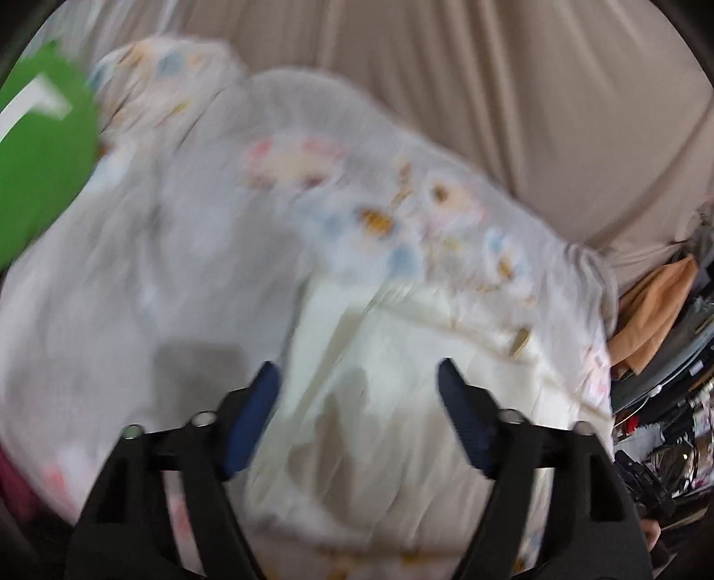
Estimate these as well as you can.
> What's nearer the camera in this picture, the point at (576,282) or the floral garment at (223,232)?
Of the point at (576,282) and the floral garment at (223,232), the lower depth value goes to the floral garment at (223,232).
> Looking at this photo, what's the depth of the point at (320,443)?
The point at (320,443) is at a depth of 22.7 centimetres.
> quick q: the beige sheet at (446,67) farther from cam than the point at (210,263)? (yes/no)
yes
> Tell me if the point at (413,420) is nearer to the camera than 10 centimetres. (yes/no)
no
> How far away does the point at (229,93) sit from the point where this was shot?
Along the camera's viewing axis, the point at (229,93) is 43.0 centimetres out.
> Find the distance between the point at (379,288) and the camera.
Relative to the camera, the point at (379,288) sits at a depth of 33.0 centimetres.
